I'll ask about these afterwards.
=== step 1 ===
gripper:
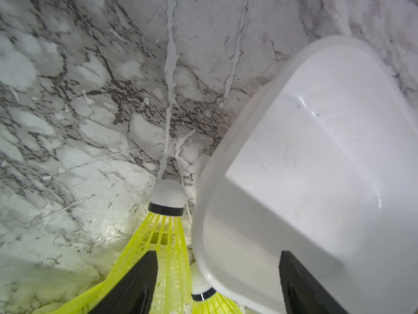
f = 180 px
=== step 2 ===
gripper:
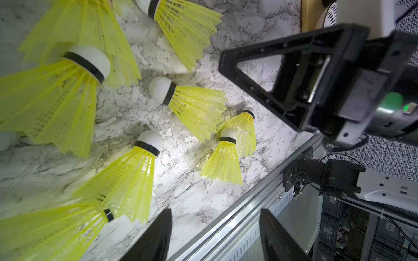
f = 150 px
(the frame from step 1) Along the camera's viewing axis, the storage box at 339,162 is 18 cm out.
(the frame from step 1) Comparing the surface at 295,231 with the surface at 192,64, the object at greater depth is the surface at 295,231.
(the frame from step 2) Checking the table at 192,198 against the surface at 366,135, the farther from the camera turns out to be the table at 192,198.
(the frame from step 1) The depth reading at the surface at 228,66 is 14 cm.
